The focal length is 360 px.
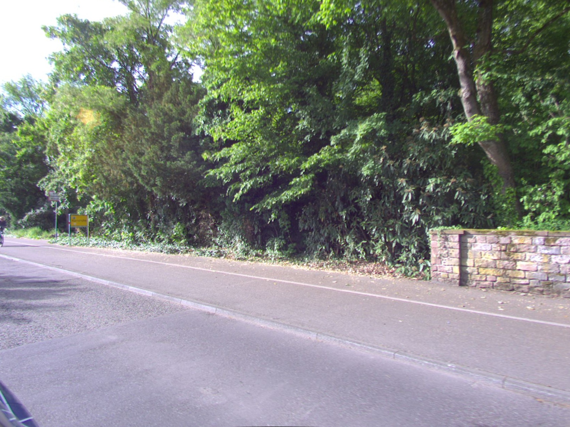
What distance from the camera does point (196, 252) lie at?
14.1 metres

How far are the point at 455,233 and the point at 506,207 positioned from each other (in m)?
1.53

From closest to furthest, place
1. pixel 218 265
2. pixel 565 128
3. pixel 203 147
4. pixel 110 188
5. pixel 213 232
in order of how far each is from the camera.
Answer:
pixel 565 128 → pixel 218 265 → pixel 203 147 → pixel 213 232 → pixel 110 188

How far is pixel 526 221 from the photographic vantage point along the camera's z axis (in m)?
7.65

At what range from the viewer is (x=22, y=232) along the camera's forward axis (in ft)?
100

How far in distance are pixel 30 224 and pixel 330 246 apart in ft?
107

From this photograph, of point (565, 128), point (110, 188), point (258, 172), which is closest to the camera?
point (565, 128)

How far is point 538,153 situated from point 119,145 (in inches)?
638

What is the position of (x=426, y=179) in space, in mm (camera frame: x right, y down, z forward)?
(3418, -802, 8673)

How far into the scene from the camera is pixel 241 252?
12.1 metres

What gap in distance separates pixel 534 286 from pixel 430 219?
2417mm

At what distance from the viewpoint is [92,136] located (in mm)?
16393

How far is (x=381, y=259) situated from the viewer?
10.2 m

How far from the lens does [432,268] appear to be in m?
8.59

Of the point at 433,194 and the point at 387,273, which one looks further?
the point at 387,273

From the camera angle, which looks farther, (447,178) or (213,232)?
(213,232)

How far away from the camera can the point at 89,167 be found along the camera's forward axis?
16260mm

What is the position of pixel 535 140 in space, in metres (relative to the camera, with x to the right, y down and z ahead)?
(5.50, -1.56, 7.88)

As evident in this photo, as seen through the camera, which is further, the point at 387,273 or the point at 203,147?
the point at 203,147

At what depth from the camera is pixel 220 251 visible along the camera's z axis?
13.0 meters

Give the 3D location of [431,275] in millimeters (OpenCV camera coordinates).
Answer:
(3489, 1427, 8539)

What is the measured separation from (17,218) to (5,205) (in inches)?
61.5

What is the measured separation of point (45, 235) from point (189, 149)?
85.9 feet
